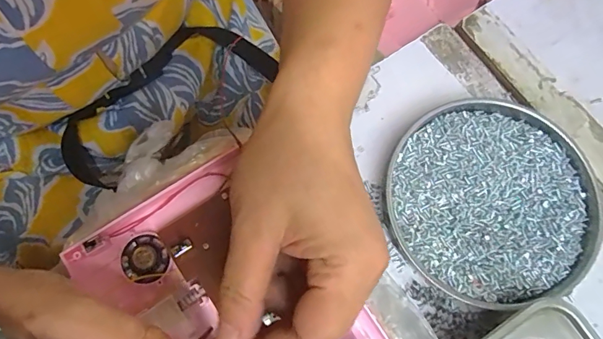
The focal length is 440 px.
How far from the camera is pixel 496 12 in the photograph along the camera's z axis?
1.130 ft

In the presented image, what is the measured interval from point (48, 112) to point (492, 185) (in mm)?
317

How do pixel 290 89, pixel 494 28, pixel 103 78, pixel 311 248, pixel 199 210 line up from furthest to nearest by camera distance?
pixel 494 28 → pixel 103 78 → pixel 199 210 → pixel 290 89 → pixel 311 248

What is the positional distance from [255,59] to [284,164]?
0.808 feet

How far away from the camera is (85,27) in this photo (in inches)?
8.94

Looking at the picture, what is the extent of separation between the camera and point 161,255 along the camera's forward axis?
25.8 centimetres

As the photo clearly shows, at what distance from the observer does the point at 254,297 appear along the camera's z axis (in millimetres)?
183

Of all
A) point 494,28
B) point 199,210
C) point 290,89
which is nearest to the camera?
point 290,89

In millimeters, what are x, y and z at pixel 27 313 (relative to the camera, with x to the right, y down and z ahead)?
(-104, 55, 159)

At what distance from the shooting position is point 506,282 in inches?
11.21

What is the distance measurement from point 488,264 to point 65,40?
0.285 metres

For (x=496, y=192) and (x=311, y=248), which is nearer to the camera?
(x=311, y=248)

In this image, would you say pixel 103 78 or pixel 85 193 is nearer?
pixel 103 78

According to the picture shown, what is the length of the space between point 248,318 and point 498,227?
0.647 ft

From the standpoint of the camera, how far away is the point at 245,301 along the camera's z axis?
183mm

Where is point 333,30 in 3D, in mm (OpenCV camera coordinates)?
(15, -69, 217)

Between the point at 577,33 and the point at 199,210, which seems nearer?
the point at 199,210

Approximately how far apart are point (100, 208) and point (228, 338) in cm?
13.4

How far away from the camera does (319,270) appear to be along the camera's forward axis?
7.07 inches

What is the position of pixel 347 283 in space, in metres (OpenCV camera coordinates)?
(0.017, 0.046, 0.176)

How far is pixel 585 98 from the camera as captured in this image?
33.2 cm

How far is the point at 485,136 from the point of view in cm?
30.7

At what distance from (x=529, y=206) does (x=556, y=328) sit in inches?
3.24
